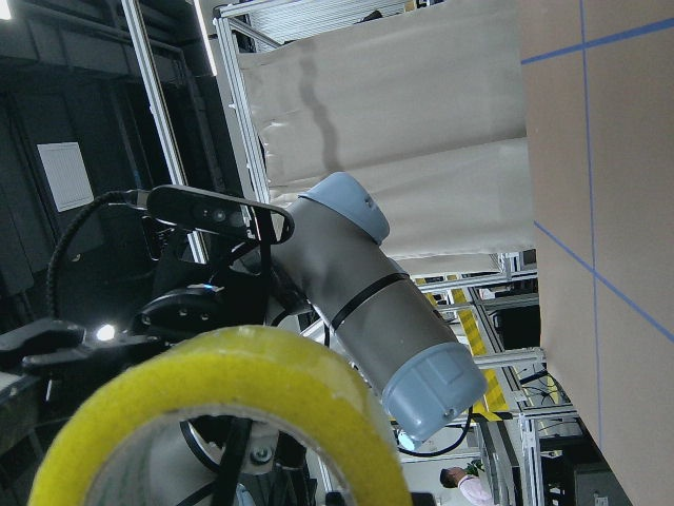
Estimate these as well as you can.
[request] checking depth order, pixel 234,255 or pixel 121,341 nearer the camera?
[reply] pixel 121,341
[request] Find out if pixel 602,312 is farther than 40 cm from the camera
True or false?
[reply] true
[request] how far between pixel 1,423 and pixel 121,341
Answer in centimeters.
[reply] 8.4 cm
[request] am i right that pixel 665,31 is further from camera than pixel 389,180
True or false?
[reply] false
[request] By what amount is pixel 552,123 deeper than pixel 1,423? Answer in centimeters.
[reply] 83.3 cm
